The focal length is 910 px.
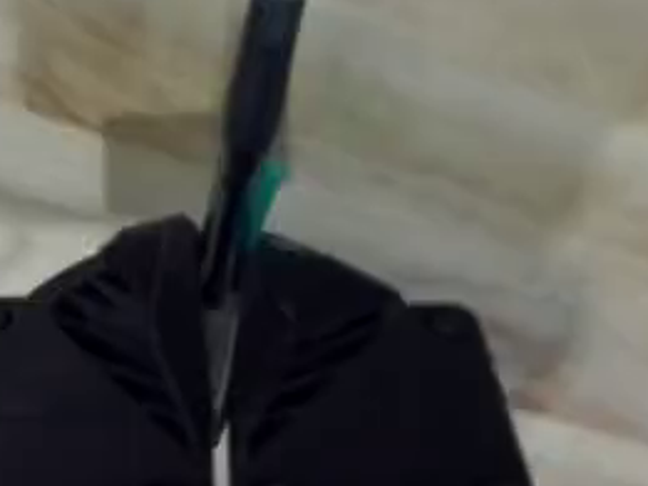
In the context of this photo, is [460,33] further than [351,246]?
No

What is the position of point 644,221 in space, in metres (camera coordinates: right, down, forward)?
(0.086, -0.006, 0.259)

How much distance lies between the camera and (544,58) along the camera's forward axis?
0.230 metres

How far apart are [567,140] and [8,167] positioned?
14.3 cm

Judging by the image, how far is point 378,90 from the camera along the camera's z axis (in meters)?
0.227

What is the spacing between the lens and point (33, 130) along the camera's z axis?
0.716ft

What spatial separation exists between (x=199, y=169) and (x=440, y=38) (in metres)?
0.068

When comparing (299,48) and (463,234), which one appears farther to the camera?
(463,234)

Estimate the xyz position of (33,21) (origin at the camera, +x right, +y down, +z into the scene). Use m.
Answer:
(-0.068, -0.052, 0.205)

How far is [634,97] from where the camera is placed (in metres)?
0.240

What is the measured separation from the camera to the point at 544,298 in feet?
0.875

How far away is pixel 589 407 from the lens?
289 millimetres

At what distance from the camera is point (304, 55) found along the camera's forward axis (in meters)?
0.220

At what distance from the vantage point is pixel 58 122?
218 mm

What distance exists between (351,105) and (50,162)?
7.7 centimetres

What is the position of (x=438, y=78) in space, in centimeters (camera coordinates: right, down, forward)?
(2.8, -4.1, 22.8)

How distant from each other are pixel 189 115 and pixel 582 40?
98mm

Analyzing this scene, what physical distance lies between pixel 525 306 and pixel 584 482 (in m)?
0.073

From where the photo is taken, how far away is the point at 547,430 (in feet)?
0.955

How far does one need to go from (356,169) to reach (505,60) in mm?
45
